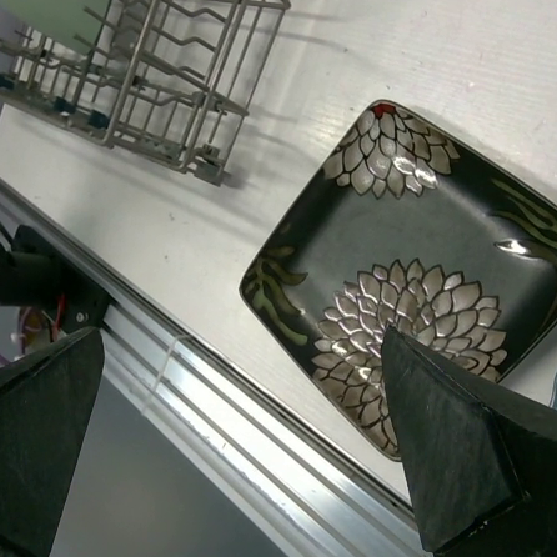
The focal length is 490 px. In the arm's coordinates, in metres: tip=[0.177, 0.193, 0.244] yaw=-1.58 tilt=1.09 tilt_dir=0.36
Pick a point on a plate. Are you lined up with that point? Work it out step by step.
Plate: pixel (410, 235)
Spot straight below the gripper: (442, 333)
Gap right in the image ≈ -0.020 m
Gap up in the image ≈ 0.070 m
Image right, in the arm's axes = (cos(yaw), sin(yaw)) = (cos(-1.58), sin(-1.58)) = (-0.009, -1.000)
Image up, in the arm's axes = (-sin(yaw), cos(yaw)) = (1.000, -0.009)
Move = gap right × image right + gap up × image up = -0.020 × (-0.009, -1.000) + 0.070 × (1.000, -0.009) = (0.070, 0.019) m
Goal = tip + move = (0.177, 0.193) + (0.070, 0.019) = (0.247, 0.212) m
Distance to move = √(0.070² + 0.019²) = 0.073 m
Lined up (within 0.02 m)? 0.073 ≥ 0.02, so no
